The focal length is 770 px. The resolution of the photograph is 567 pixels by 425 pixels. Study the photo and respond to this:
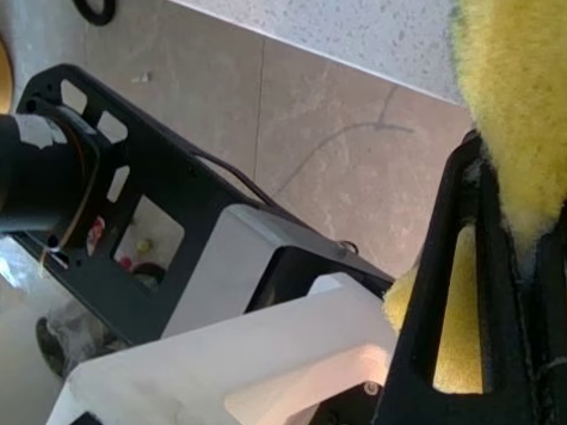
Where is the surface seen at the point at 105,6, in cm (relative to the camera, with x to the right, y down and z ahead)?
(-42.6, -50.9, 202.0)

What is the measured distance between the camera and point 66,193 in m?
0.609

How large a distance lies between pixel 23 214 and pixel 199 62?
1311 mm

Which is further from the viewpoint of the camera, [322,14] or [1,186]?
[1,186]

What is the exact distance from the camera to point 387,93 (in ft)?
4.951

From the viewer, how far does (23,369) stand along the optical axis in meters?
2.129

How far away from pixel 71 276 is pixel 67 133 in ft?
0.371

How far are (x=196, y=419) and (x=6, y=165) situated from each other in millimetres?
314

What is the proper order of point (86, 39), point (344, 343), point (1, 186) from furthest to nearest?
point (86, 39), point (1, 186), point (344, 343)

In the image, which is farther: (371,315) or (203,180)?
(203,180)

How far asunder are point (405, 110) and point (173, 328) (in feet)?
3.297

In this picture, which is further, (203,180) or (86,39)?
(86,39)

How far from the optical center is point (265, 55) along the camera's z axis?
1707mm

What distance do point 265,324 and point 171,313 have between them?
19.1cm

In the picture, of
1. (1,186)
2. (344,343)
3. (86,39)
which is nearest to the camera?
(344,343)

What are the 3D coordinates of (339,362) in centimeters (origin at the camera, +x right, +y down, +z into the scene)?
(3.1, 8.1, 42.1)

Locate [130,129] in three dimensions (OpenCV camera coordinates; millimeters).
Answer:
(-111, -63, 616)

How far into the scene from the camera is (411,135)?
4.922ft

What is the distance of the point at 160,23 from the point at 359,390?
1531 millimetres

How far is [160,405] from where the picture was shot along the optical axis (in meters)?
0.317

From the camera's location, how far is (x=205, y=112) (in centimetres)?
188.4

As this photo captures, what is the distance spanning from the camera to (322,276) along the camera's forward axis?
515mm

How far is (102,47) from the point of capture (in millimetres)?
2074
